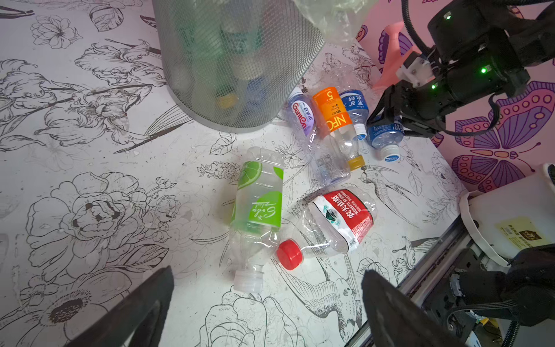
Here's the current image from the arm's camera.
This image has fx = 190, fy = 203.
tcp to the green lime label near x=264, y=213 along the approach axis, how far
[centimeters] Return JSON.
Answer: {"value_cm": 11.9}
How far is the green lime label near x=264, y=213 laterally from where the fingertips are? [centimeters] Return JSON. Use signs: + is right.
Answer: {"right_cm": -0.4}
